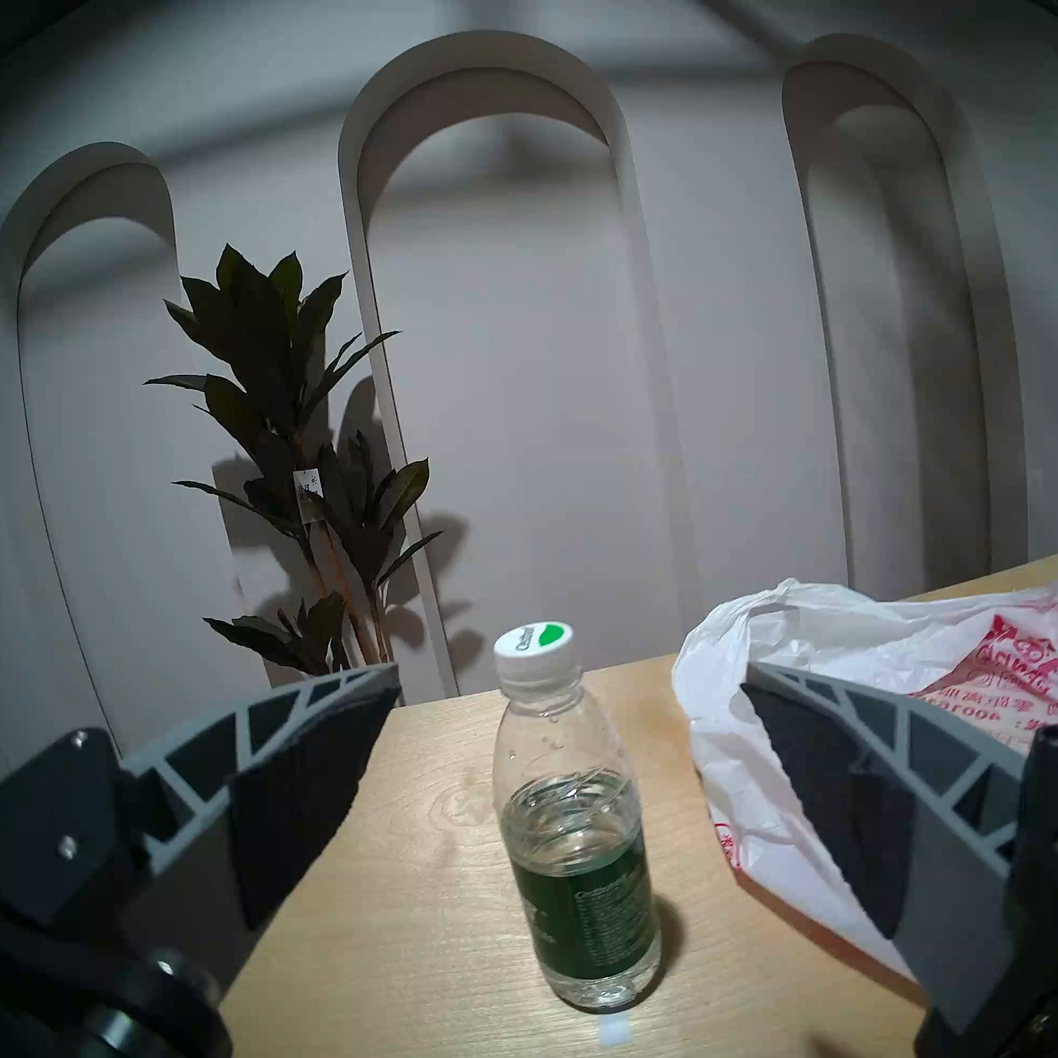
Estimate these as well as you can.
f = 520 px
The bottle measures 5.7 cm across.
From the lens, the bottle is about 18.8 cm away.
